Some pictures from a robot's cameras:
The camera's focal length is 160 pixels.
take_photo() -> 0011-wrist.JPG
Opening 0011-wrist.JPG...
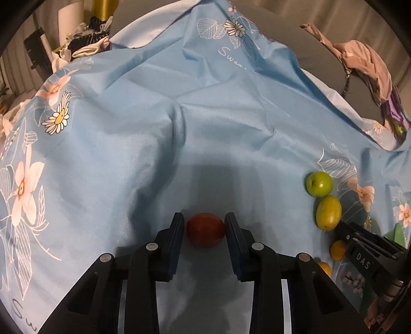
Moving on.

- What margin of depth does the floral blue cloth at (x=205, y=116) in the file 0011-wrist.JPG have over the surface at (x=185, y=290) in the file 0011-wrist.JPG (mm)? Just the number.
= 53
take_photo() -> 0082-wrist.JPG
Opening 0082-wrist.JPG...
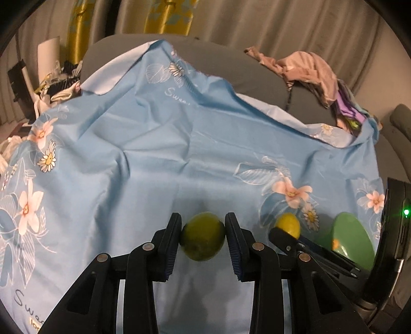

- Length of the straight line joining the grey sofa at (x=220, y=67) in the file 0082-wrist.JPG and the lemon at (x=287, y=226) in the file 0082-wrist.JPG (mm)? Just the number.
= 459
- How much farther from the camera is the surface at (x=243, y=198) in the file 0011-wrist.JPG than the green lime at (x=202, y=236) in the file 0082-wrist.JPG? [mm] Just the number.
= 50
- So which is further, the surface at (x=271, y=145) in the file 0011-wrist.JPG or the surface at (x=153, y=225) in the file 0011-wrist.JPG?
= surface at (x=271, y=145) in the file 0011-wrist.JPG
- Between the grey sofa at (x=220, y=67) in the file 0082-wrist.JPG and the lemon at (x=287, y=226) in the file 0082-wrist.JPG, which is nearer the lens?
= lemon
